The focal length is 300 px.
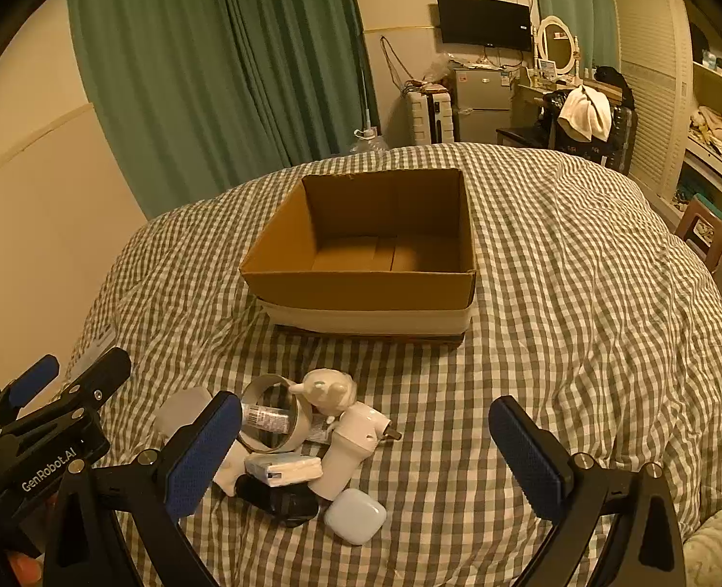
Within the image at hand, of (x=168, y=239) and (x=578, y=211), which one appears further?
(x=168, y=239)

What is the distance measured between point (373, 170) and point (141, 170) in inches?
37.83

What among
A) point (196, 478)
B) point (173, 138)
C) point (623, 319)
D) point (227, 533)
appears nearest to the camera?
point (196, 478)

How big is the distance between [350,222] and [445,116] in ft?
5.706

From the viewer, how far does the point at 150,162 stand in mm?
926

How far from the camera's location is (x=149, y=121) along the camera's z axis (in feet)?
2.888

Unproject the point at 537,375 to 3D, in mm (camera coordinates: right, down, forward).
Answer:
(184, 84, 263)

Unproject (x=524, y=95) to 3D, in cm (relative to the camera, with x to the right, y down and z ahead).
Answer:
(122.0, -153.0, 163.7)

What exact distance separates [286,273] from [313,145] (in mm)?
2404

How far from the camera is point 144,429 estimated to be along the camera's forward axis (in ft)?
1.004

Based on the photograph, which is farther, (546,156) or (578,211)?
(546,156)

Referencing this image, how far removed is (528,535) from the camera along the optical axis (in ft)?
0.534

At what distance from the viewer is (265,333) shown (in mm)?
356

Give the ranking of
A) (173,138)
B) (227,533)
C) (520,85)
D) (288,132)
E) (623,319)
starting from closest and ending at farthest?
(227,533) < (623,319) < (173,138) < (520,85) < (288,132)

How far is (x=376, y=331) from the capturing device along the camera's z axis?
0.297m

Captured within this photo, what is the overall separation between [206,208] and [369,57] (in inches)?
77.11

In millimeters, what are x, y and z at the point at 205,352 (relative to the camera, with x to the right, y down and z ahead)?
(-219, 80, 373)

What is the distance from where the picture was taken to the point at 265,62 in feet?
5.658

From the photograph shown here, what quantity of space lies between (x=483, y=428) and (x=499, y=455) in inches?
1.21

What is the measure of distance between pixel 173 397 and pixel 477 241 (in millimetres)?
432

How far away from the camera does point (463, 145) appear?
2.000 feet

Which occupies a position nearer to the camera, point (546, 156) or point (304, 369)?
point (304, 369)

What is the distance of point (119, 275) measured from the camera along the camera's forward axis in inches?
21.11
